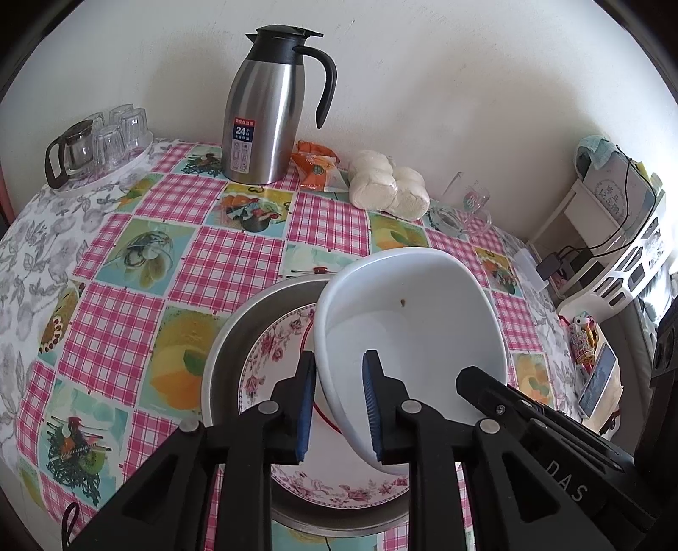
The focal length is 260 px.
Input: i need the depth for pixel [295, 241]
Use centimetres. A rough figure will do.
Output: 35 cm
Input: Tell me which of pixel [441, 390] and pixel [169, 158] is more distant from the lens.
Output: pixel [169, 158]
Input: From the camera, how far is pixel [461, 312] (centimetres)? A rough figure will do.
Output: 15 cm
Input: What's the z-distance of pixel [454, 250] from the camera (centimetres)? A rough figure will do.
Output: 46 cm
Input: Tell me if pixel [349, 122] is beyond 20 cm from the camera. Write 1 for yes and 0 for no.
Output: 1
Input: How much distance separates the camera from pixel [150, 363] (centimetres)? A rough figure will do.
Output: 20 cm
